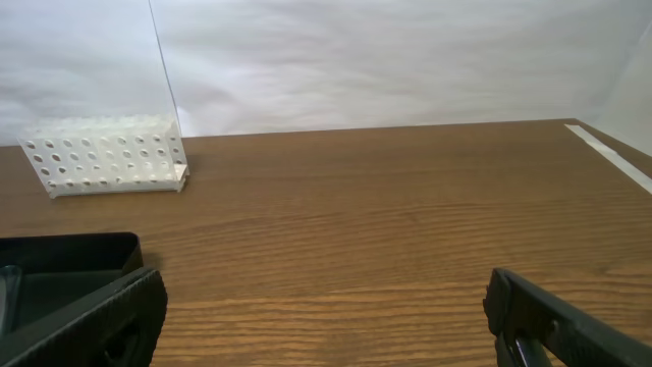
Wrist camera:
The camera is 252 mm above the table.
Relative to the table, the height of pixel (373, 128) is 0 mm.
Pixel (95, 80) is 112 mm above the table.
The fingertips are 173 mm off the table.
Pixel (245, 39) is 166 mm above the table.
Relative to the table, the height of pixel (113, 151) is 64 mm.
